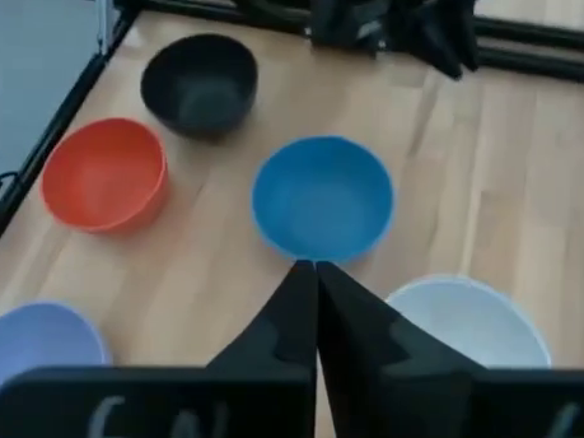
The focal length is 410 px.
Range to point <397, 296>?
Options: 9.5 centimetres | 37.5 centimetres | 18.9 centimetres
37.5 centimetres
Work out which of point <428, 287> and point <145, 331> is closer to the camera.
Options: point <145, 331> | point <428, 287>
point <428, 287>
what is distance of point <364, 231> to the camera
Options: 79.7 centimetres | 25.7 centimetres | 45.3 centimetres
45.3 centimetres
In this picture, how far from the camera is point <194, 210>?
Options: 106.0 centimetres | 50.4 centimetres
50.4 centimetres
